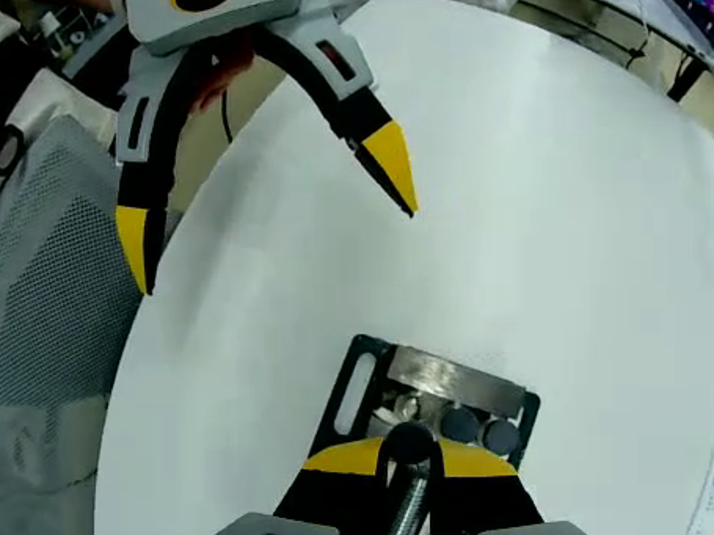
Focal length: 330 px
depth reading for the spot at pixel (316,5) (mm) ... 127
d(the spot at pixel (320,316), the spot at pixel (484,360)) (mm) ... 117
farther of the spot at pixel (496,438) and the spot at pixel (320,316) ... spot at pixel (320,316)
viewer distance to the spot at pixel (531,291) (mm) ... 222
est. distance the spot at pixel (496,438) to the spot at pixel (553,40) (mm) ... 518
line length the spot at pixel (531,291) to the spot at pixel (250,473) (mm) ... 244
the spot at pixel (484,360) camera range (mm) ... 209
